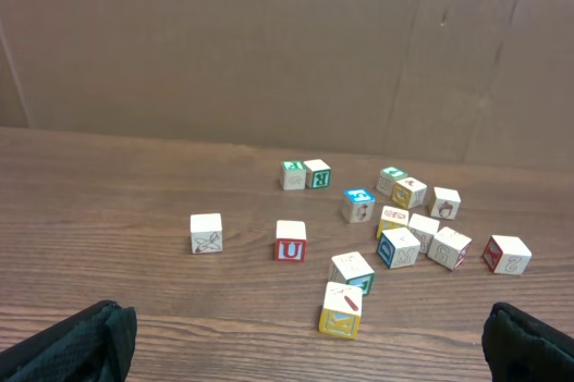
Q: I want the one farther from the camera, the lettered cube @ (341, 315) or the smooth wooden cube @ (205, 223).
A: The smooth wooden cube
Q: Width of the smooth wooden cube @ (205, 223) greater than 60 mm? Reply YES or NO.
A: NO
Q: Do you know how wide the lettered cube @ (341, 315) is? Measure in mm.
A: 29 mm
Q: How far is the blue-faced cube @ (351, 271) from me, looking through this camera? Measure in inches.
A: 12.3 in
